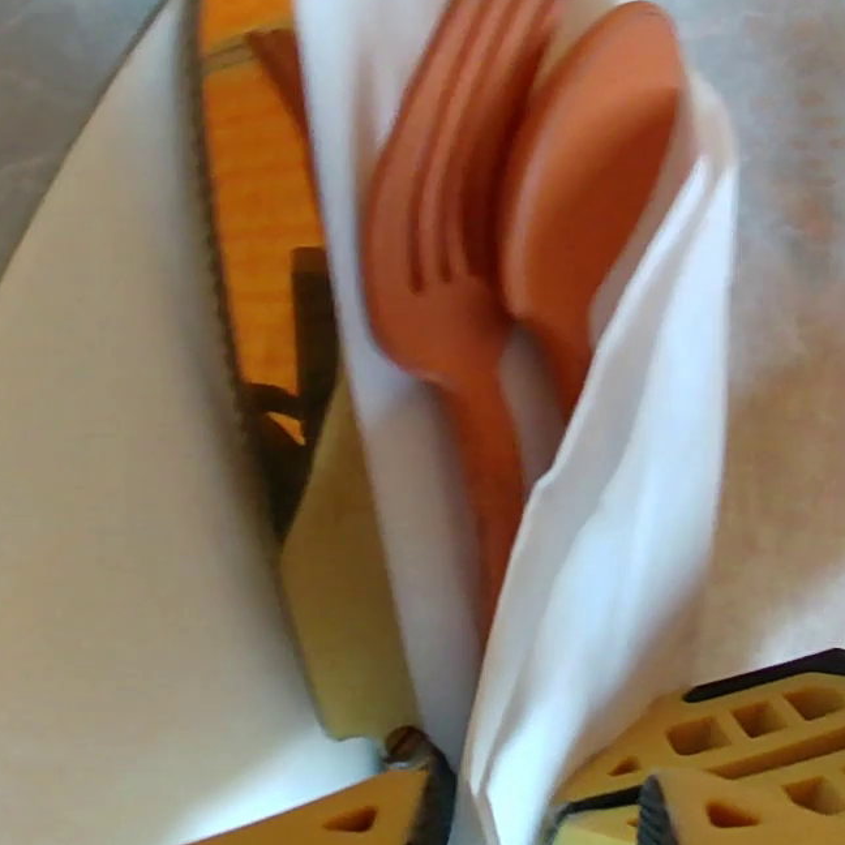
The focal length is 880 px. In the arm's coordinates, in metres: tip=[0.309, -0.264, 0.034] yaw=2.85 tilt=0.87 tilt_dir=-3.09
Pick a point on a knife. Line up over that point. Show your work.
Knife: pixel (254, 119)
Spot straight below the gripper: (362, 699)
Offset right in the image ≈ -0.009 m
Offset up in the image ≈ 0.069 m
Image right, in the arm's axes = (cos(yaw), sin(yaw)) = (cos(2.85), sin(2.85)) = (-0.958, 0.287)
Image up, in the arm's axes = (-sin(yaw), cos(yaw)) = (-0.287, -0.958)
Move = offset right * image right + offset up * image up = -0.009 * (-0.958, 0.287) + 0.069 * (-0.287, -0.958) = (-0.011, -0.069) m
Target = tip + move = (0.309, -0.264) + (-0.011, -0.069) = (0.298, -0.333) m
Distance to move = sqrt((-0.011)^2 + (-0.069)^2) = 0.070 m
Lined up before the move (within 0.02 m)? 0.070 >= 0.02, so no
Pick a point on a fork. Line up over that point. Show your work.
Fork: pixel (440, 318)
Spot straight below the gripper: (362, 699)
Offset right in the image ≈ 0.013 m
Offset up in the image ≈ 0.047 m
Image right, in the arm's axes = (cos(yaw), sin(yaw)) = (cos(2.85), sin(2.85)) = (-0.958, 0.287)
Image up, in the arm's axes = (-sin(yaw), cos(yaw)) = (-0.287, -0.958)
Move = offset right * image right + offset up * image up = 0.013 * (-0.958, 0.287) + 0.047 * (-0.287, -0.958) = (-0.026, -0.041) m
Target = tip + move = (0.309, -0.264) + (-0.026, -0.041) = (0.283, -0.305) m
Distance to move = sqrt((-0.026)^2 + (-0.041)^2) = 0.049 m
Lined up before the move (within 0.02 m)? 0.049 >= 0.02, so no
